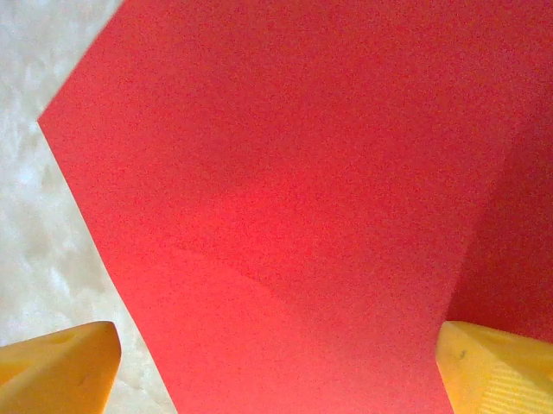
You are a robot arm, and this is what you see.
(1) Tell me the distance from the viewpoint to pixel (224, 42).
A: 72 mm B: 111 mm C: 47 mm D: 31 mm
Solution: B: 111 mm
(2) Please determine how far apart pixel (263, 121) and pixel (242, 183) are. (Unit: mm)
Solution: 22 mm
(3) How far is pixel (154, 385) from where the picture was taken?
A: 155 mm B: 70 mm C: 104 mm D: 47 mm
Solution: A: 155 mm
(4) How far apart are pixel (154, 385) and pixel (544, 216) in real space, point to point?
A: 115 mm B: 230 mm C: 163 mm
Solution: C: 163 mm
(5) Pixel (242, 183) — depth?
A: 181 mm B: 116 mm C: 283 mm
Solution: B: 116 mm
